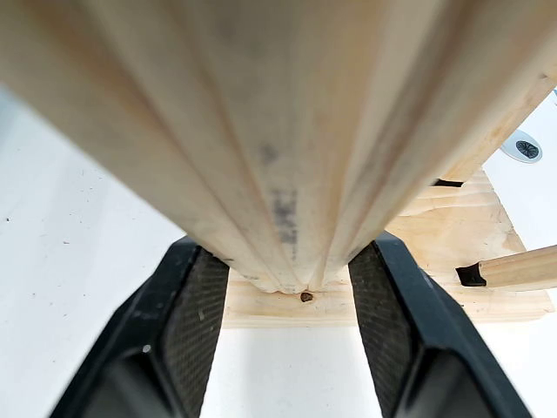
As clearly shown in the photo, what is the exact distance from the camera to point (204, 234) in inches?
2.44

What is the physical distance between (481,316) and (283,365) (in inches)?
5.18

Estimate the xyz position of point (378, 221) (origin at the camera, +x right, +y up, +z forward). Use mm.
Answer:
(22, -1, 63)

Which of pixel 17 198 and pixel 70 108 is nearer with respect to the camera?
pixel 70 108

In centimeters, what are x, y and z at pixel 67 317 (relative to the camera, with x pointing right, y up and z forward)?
(-13.5, -6.3, 16.4)

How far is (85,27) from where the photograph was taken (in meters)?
0.036

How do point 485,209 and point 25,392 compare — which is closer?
point 25,392

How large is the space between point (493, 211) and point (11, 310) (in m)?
0.345

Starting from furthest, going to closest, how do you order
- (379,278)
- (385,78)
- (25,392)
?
(25,392) > (379,278) > (385,78)

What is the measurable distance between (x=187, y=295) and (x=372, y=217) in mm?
46

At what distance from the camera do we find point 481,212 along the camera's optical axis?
209 mm

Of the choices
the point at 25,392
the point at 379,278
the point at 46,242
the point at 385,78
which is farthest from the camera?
the point at 46,242

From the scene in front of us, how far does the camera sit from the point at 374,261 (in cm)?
6.9

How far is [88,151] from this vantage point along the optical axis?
0.152 feet

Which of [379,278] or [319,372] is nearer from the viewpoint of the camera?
[379,278]

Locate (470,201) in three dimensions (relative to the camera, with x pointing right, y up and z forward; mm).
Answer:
(148, 11, 213)

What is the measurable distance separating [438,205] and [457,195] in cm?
2.2

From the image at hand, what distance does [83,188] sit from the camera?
0.210 meters

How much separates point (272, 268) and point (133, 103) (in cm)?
5.6

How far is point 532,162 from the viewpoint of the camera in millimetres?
268

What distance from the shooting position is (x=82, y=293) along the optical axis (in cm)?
17.2

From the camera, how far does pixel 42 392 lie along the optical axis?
0.144 meters

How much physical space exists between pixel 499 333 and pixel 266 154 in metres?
0.209
